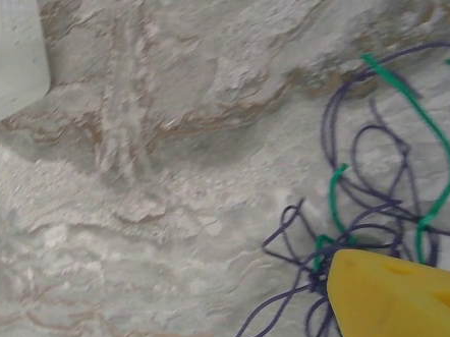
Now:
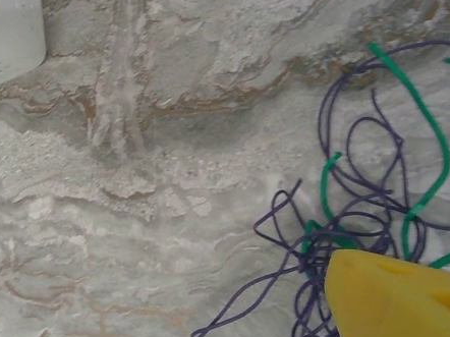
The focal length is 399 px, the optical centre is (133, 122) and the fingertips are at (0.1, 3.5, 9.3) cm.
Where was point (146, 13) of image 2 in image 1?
[144, 36]
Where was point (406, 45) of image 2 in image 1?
[406, 49]
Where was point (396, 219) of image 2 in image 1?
[408, 228]
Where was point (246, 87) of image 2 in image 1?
[248, 102]
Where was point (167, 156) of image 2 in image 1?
[175, 177]
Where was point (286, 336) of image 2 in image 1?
out of view
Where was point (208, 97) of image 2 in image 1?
[210, 115]
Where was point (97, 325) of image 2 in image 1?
out of view
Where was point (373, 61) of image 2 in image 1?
[371, 69]
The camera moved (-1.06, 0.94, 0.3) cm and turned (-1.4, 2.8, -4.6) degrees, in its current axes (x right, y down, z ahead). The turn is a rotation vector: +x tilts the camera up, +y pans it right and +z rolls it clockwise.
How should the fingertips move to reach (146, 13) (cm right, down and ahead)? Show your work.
Match in image 1: (144, 36)
Lens distortion: small
With the camera's turn undone = (144, 36) rotated by (1.4, -2.8, 4.6) degrees = (132, 26)
Disparity in x = 132 - 146 = -14 px
Pixels from centre = 132 - 133 = -1 px
Depth = (focal length * move right - pixels from centre * move ahead) / disparity = (399 * (-1.06) - (-1) * 0.3) / (-14) = (-422.94 - (-0.3)) / (-14) = -422.64 / (-14) = 30.2 cm
Right of the camera = (x - centre x) * depth / focal length = (146 - 133) * 30.2 / 399 = 1.0 cm
Down from the camera = (y - centre y) * depth / focal length = (13 - 122) * 30.2 / 399 = -8.3 cm
Offset = (right, down, depth) - fingertips = (1.0, -8.3, 30.2) - (0.1, 3.5, 9.3) = (0.9, -11.8, 20.9) cm
Is that point where the fingertips would close? no
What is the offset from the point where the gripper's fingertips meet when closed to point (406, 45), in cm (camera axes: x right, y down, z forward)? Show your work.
Match in image 1: (406, 49)
Lens distortion: small
With the camera's turn undone = (406, 49) rotated by (1.4, -2.8, 4.6) degrees = (384, 62)
Disparity in x = 384 - 406 = -22 px
Pixels from centre = 384 - 133 = 251 px
Depth = (focal length * move right - pixels from centre * move ahead) / disparity = (399 * (-1.06) - 251 * 0.3) / (-22) = (-422.94 - 75.3) / (-22) = -498.24 / (-22) = 22.6 cm
Right of the camera ~ 15.7 cm
Down from the camera ~ -4.4 cm
Offset = (right, down, depth) - fingertips = (15.7, -4.4, 22.6) - (0.1, 3.5, 9.3) = (15.6, -7.9, 13.3) cm
Is that point where the fingertips would close? no
